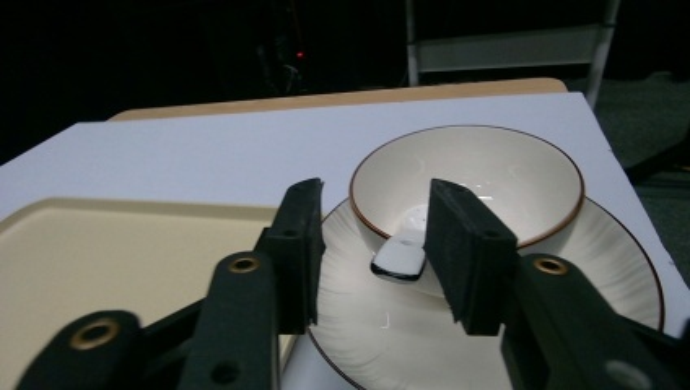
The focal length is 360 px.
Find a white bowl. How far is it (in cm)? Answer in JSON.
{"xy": [518, 173], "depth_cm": 21.3}
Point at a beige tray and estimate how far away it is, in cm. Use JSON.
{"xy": [100, 255], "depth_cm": 31.0}
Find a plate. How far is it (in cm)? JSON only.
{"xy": [391, 342], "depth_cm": 18.9}
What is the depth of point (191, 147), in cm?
45.9
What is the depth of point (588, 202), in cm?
20.8
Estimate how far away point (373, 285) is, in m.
0.223
